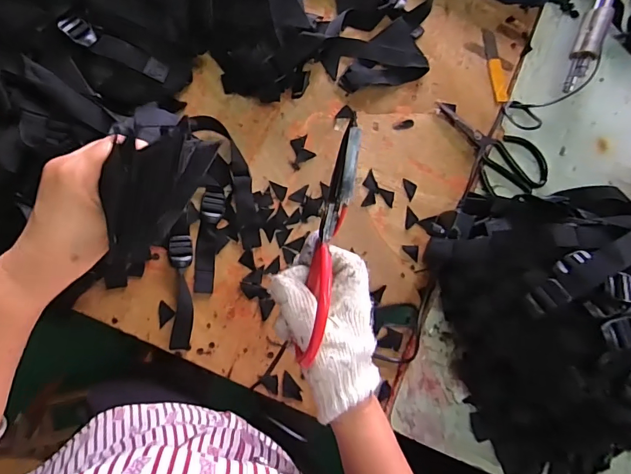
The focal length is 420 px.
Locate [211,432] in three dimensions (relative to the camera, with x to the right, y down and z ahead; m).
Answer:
(-0.095, 0.172, 0.382)

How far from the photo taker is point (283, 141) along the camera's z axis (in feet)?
1.88

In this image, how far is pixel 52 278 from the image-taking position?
274mm

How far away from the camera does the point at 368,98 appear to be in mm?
592

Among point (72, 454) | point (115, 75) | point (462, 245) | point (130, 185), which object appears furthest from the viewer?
point (462, 245)

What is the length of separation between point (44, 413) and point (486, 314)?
3.542 ft

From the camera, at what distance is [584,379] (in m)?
0.49

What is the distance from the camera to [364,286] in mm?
374

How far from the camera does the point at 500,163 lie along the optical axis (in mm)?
621

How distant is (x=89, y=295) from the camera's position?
1.665 ft

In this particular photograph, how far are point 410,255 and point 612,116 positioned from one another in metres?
0.36

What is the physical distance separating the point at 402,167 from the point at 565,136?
236mm

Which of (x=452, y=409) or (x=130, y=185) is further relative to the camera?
(x=452, y=409)

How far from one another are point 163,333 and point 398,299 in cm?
31.5

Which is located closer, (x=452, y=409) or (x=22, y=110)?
(x=22, y=110)

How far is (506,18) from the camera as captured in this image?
629 millimetres

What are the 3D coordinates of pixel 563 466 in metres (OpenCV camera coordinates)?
(0.311, 0.289, 0.605)

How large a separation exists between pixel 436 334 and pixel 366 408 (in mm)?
256

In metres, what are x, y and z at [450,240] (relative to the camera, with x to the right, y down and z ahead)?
(0.166, 0.002, 0.557)

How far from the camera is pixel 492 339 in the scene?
1.717 feet

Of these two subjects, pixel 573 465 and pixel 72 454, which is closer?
pixel 72 454

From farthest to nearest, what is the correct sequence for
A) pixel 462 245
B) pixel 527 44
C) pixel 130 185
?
pixel 527 44 > pixel 462 245 > pixel 130 185

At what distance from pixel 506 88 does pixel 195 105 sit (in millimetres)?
441
